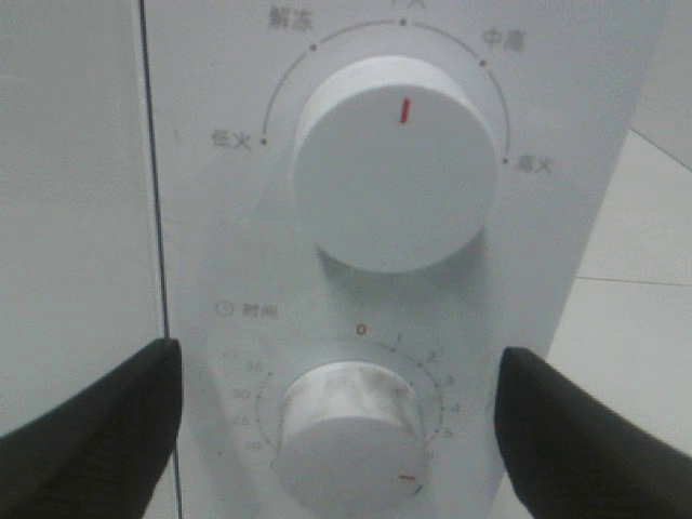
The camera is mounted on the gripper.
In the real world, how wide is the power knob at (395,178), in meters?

The real-world width of the power knob at (395,178) is close to 0.035 m.

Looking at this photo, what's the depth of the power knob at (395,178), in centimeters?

The power knob at (395,178) appears at a camera distance of 9.4 cm.

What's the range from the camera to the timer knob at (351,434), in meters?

The camera is separated from the timer knob at (351,434) by 0.123 m.

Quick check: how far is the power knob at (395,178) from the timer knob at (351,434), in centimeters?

The distance from the power knob at (395,178) to the timer knob at (351,434) is 6.3 cm.

